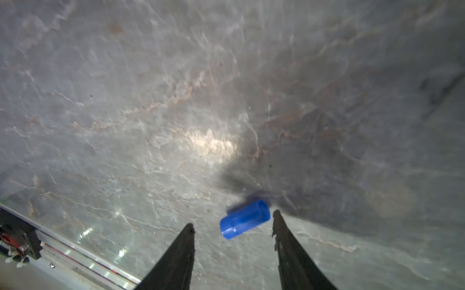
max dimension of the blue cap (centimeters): 3.6
